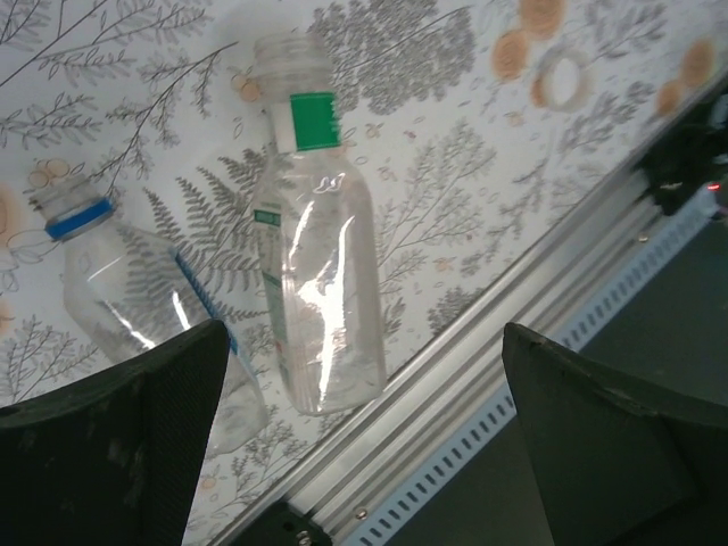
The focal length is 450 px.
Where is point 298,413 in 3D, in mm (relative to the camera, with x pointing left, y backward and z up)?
(44, -319, -100)

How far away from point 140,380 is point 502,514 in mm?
463

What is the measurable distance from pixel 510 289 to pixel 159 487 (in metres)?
0.317

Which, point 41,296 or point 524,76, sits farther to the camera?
point 524,76

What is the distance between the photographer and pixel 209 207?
25.6 cm

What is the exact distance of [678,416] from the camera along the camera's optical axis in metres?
0.066

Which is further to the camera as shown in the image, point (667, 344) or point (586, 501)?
point (667, 344)

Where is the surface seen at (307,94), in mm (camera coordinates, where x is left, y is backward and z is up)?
(25, -216, 87)

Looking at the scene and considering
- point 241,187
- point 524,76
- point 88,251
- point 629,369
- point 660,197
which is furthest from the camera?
point 629,369

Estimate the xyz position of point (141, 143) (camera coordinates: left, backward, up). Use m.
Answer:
(0.115, -0.233, 0.069)

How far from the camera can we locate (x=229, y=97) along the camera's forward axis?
243 millimetres

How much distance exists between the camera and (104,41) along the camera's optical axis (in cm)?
21.5

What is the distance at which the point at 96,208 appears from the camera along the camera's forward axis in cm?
20.1

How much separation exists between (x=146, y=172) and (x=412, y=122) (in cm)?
16.4

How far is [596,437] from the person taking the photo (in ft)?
0.286

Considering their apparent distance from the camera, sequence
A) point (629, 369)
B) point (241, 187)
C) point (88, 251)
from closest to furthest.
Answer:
point (88, 251)
point (241, 187)
point (629, 369)

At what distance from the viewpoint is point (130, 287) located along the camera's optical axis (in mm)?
230

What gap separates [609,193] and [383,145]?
0.222 meters

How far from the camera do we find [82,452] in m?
0.075

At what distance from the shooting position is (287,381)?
0.261 meters

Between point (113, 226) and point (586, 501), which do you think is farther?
point (113, 226)

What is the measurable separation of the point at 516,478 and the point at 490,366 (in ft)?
0.476

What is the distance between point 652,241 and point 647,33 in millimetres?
183
